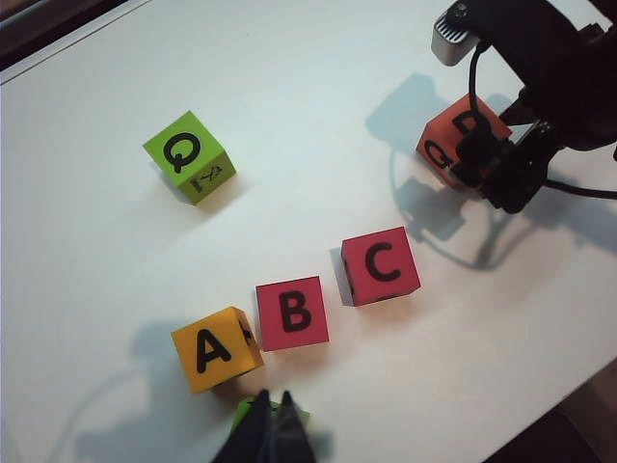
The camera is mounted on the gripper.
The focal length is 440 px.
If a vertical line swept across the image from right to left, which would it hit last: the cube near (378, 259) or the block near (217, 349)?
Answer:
the block
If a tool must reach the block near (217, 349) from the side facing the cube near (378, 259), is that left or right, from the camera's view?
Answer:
right
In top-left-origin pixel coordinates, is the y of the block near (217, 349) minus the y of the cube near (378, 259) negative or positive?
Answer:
positive
